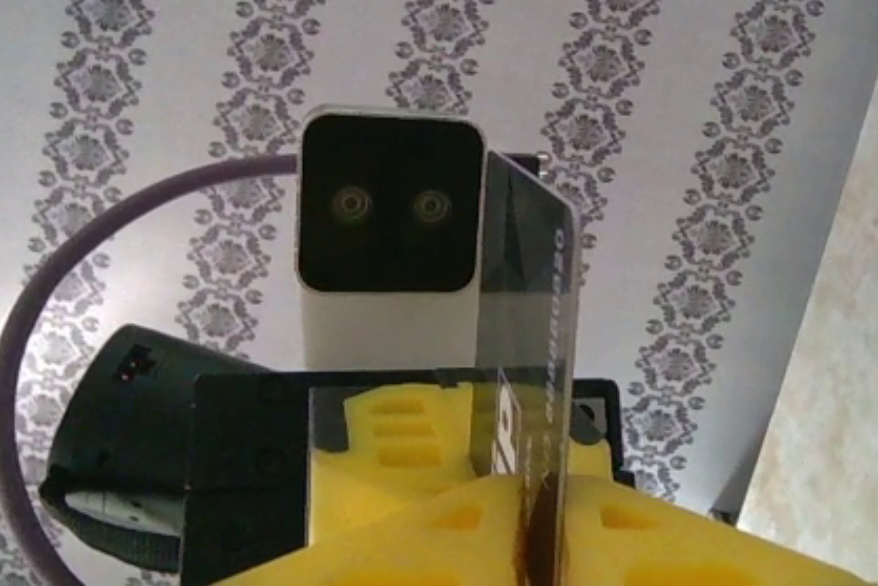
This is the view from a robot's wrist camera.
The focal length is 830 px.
how far is the card at (528, 324) away from the gripper tips
No need to be exact. Tell me briefly. 22 mm.
